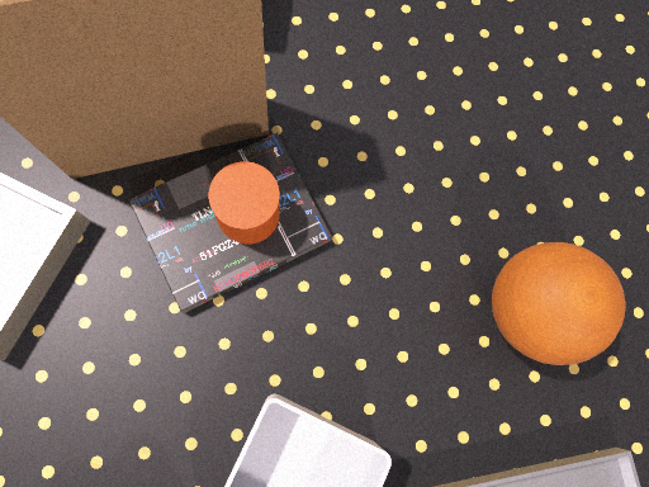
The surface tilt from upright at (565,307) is 67 degrees.
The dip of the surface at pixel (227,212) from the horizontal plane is 0 degrees.
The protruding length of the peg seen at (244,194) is 1.2 inches.
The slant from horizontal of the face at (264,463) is 0 degrees.
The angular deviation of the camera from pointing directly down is 13 degrees.
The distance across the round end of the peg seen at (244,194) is 1.2 inches.
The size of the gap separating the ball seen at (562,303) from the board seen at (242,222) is 3.2 inches.
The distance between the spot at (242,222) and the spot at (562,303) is 5.5 inches.
